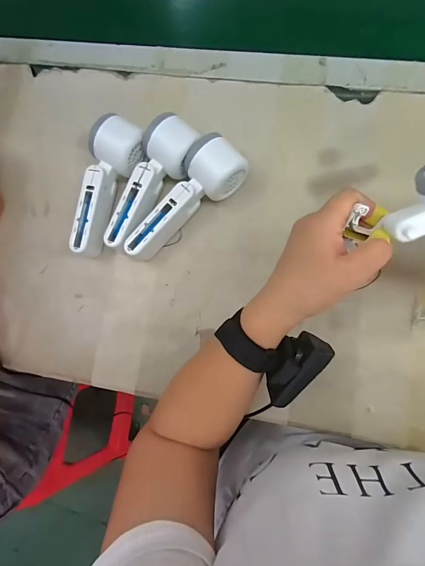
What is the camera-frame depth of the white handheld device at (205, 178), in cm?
38.0
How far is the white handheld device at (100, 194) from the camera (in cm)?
39.7
